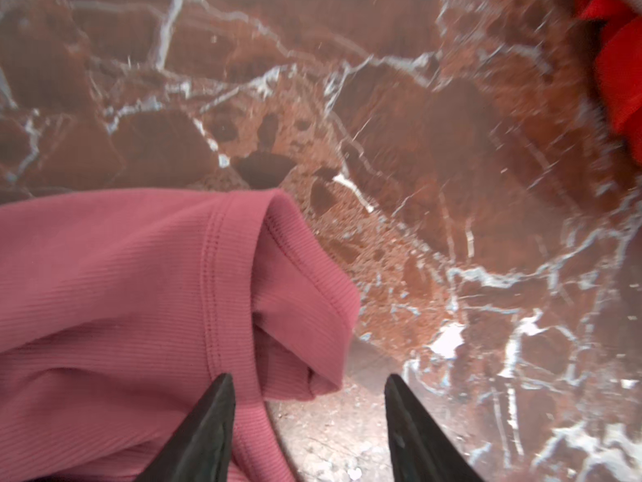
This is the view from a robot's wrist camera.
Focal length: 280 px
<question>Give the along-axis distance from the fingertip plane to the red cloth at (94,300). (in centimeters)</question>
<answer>Ignoring sideways offset, the red cloth at (94,300) is ahead of the fingertips along the tool axis by 1.8 centimetres.</answer>
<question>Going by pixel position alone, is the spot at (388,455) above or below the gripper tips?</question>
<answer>The spot at (388,455) appears below the gripper tips in the frame.</answer>
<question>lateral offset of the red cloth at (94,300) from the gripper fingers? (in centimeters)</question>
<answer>I need to move sideways to line up with the red cloth at (94,300), and the move is 7.7 centimetres to the left.</answer>
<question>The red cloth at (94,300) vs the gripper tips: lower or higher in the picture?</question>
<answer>The red cloth at (94,300) is higher in the picture.</answer>
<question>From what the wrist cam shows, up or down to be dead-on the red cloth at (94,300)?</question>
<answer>To point straight at the red cloth at (94,300), the robot's hand shifts in its camera picture up.</answer>
